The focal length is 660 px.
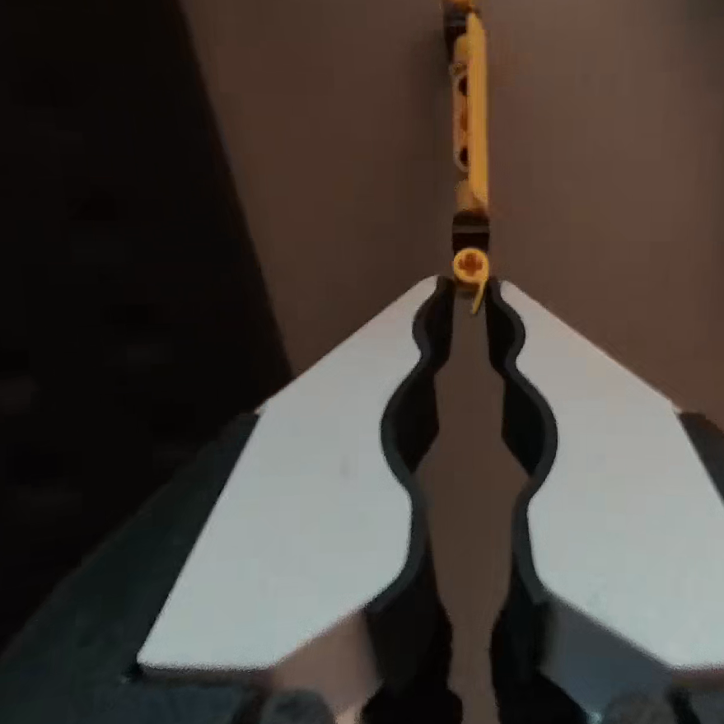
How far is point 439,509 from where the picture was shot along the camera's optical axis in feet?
0.59

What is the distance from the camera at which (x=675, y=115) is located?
0.18 metres

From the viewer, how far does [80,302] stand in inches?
5.27

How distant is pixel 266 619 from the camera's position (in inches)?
2.78

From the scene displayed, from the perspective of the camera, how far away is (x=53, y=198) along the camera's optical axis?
0.429ft

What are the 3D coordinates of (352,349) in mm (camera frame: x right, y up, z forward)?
(0, 2, 112)

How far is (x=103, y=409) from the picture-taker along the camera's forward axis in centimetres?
13.7

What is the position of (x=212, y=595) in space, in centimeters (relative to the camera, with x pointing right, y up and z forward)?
(-1.5, -2.5, 7.4)

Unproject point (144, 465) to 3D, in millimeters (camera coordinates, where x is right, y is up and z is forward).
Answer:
(-40, -21, 140)

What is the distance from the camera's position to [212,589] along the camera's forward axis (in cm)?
7.5

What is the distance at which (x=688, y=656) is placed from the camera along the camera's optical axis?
0.06 metres

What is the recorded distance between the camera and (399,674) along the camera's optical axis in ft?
0.26
